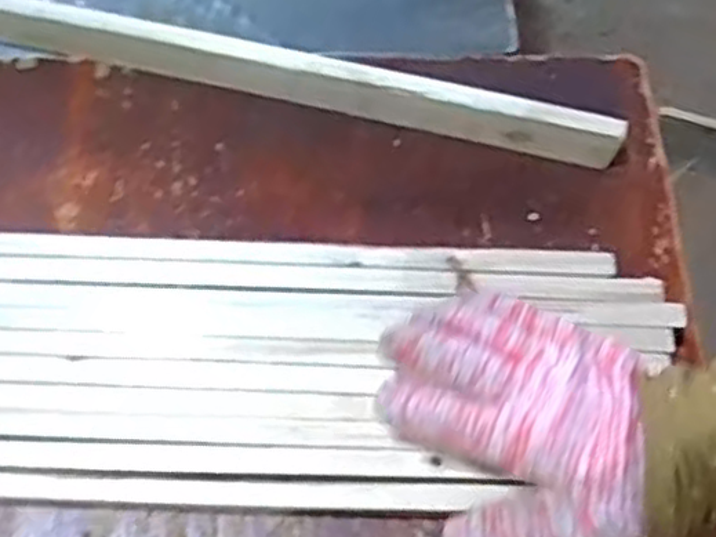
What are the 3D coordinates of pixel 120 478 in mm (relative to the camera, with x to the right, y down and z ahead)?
(-130, 115, 482)

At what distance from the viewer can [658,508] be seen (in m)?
0.41

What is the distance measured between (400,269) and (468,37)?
22.5 centimetres

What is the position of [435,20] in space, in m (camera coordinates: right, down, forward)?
(0.057, -0.185, 0.673)

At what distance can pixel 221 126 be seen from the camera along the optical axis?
612 millimetres

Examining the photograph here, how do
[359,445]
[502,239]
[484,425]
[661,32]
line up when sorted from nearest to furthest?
[484,425], [359,445], [502,239], [661,32]

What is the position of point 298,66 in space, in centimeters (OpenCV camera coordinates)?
(-4.0, -13.3, 59.2)

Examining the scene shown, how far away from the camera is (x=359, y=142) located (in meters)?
0.61

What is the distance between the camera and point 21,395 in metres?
0.49

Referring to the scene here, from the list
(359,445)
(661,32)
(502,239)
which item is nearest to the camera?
(359,445)

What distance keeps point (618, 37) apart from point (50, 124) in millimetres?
1230

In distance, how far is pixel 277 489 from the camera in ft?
1.59

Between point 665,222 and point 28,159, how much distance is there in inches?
16.80

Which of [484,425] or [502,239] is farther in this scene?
[502,239]

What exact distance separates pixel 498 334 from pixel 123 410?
8.28 inches

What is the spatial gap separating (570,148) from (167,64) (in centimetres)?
27.8

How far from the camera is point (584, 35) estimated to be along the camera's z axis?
1.57 m

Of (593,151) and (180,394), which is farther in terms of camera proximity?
(593,151)

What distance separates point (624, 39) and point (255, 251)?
49.30 inches

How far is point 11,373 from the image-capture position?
0.50 metres

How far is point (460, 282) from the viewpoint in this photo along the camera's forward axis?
1.740ft

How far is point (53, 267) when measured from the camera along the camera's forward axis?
0.52 meters

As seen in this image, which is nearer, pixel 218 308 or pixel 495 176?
pixel 218 308
